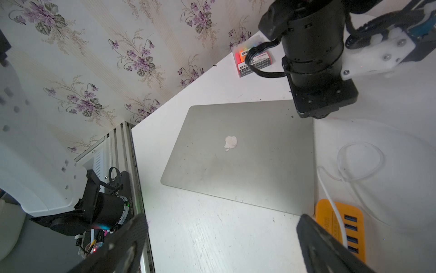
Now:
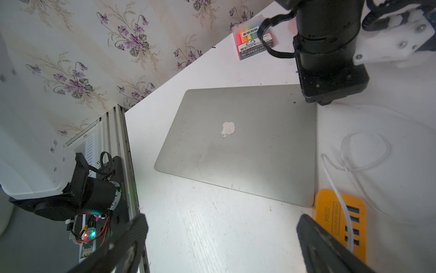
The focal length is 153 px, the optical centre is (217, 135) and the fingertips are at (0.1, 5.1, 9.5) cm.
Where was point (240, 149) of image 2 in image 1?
[242, 162]
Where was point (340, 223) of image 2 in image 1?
[339, 232]
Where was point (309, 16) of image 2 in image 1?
[293, 43]
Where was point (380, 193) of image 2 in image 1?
[377, 202]
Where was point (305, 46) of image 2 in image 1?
[293, 67]
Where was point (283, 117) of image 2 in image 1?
[282, 131]
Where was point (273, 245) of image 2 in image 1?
[277, 255]
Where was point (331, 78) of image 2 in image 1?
[322, 94]
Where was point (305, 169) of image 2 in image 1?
[305, 180]
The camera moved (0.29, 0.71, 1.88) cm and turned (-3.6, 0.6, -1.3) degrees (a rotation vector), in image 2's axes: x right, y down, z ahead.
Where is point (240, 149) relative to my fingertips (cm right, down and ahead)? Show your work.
Match in image 1: (242, 162)
Lens distortion: small
With the camera's turn undone = (242, 162) rotated by (3.6, -0.6, 1.3) degrees = (240, 153)
Disparity in y = 153 − 149 = 4 px, too small to triangulate
Depth ≈ 29.6 cm
Right of the camera ≈ 4.4 cm
Down from the camera ≈ 2.4 cm
From the fingertips = (right, down, depth) − fingertips = (4.4, 2.4, 29.6) − (0.1, 5.1, 9.5) = (4.3, -2.7, 20.1) cm
Between the fingers? no
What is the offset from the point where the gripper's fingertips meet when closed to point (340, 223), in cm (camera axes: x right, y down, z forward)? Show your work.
Match in image 1: (339, 232)
Lens distortion: small, but non-square pixels can throw off triangulation
Depth ≈ 18.7 cm
Right of the camera ≈ 15.0 cm
Down from the camera ≈ 10.0 cm
From the fingertips = (right, down, depth) − fingertips = (15.0, 10.0, 18.7) − (0.1, 5.1, 9.5) = (14.9, 4.9, 9.2) cm
Between the fingers? no
